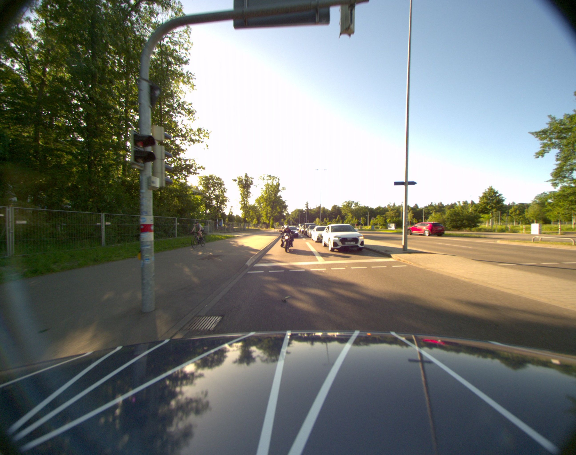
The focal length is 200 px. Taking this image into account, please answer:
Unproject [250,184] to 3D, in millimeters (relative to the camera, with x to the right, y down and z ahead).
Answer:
(-14342, -16576, 74207)

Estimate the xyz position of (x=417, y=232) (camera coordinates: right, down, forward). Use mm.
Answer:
(15605, 382, 24666)

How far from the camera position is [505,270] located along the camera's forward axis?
6521 millimetres

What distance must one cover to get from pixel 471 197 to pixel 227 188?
70393 mm

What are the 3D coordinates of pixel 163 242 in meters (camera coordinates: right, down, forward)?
(-9.09, 0.89, 14.68)

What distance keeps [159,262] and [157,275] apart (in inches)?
86.7

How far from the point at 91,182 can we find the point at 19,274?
7.94 metres

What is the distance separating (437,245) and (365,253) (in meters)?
6.80

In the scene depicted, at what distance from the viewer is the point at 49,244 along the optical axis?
9.17 meters

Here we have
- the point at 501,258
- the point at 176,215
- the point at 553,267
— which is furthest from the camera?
the point at 176,215

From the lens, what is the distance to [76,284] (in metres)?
5.37

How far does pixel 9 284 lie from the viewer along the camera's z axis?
505 cm

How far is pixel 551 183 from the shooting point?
25654mm

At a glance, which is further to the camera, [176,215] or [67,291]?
[176,215]

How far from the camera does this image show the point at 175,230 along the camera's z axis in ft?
64.6

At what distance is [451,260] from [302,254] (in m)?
6.66

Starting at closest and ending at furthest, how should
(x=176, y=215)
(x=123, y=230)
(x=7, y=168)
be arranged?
(x=7, y=168) < (x=123, y=230) < (x=176, y=215)

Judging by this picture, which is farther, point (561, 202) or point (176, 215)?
point (561, 202)

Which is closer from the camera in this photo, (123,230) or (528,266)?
(528,266)

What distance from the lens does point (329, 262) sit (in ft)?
28.3

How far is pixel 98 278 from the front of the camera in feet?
19.5

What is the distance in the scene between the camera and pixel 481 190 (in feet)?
97.1

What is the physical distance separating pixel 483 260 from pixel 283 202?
230 ft
